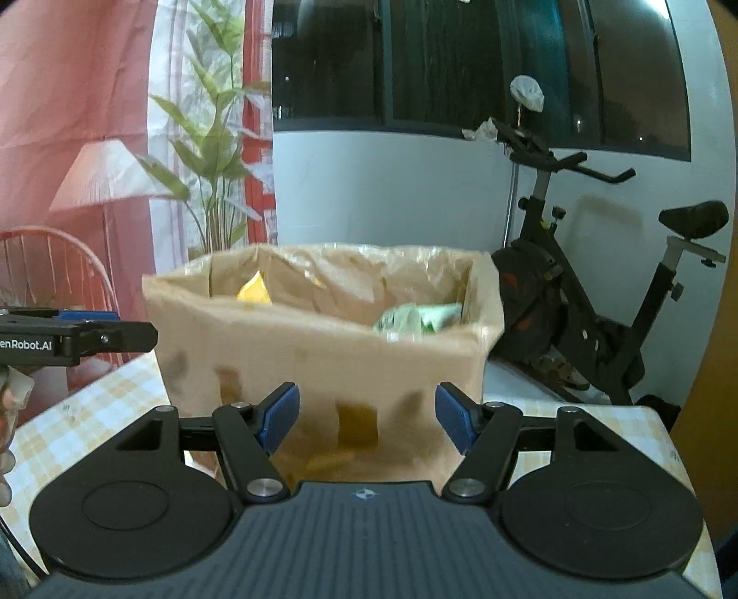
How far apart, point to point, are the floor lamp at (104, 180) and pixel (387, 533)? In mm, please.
691 millimetres.
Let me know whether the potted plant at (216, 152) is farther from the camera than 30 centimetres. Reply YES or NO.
YES.
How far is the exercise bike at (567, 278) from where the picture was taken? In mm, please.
1045 millimetres.
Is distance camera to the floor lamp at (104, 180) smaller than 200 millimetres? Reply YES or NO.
NO.
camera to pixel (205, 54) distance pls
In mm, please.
569 millimetres.
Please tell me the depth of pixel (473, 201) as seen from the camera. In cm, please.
144.5 centimetres.
